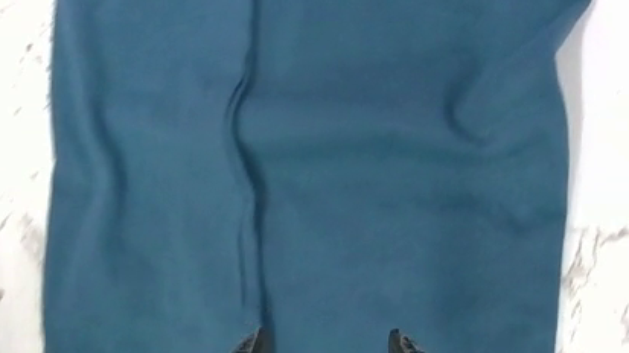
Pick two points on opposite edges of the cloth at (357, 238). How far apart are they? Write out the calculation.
Real size: about 22.5 cm
Opposite edges: (51, 220), (561, 251)
Size in the image = sqrt((561 - 51)^2 + (251 - 220)^2) = 511 px
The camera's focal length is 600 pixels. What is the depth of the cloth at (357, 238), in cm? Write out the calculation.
Distance from the camera = focal length * real size / size in the image = 600 * 22.5 / 511 = 26.4 cm
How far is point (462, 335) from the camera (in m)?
0.234
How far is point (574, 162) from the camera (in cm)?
22.5
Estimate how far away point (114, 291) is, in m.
0.266
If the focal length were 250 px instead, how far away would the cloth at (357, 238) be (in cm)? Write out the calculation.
Distance from the camera = focal length * real size / size in the image = 250 * 22.5 / 511 = 11.0 cm
